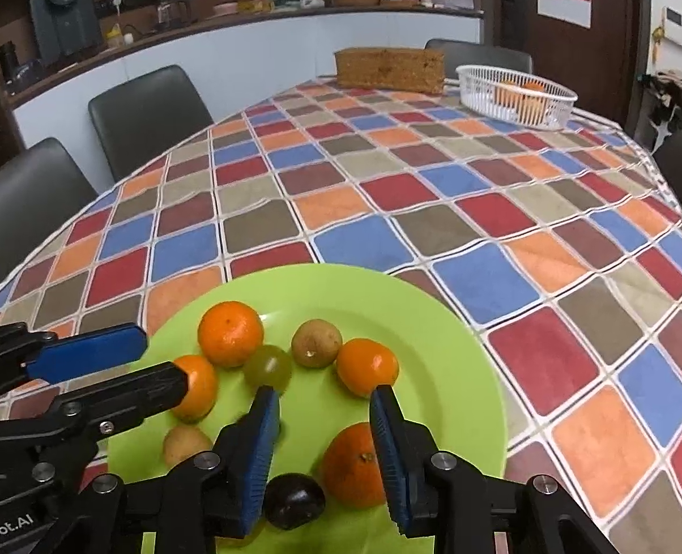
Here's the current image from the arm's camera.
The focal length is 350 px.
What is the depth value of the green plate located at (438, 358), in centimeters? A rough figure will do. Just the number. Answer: 19
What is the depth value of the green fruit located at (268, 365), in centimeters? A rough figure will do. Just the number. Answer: 18
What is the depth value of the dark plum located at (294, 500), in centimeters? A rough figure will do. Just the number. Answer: 13
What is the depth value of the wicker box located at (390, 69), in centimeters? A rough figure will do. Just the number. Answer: 70
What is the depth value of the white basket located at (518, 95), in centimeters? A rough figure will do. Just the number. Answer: 50
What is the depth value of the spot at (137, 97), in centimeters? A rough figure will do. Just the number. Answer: 81
